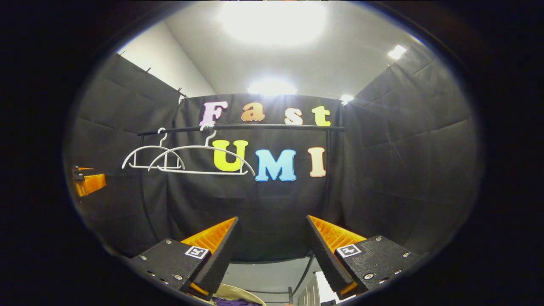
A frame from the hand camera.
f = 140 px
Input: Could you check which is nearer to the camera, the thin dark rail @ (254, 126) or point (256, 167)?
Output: The thin dark rail @ (254, 126)
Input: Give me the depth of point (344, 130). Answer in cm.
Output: ~38.9 centimetres
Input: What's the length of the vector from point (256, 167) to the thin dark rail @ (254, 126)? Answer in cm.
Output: ~72.6 centimetres
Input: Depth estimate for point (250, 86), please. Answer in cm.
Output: ~271.3 centimetres
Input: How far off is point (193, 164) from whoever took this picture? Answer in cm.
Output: ~104.9 centimetres
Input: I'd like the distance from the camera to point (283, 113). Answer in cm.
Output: ~124.1 centimetres
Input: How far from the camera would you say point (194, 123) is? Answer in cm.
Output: ~115.0 centimetres
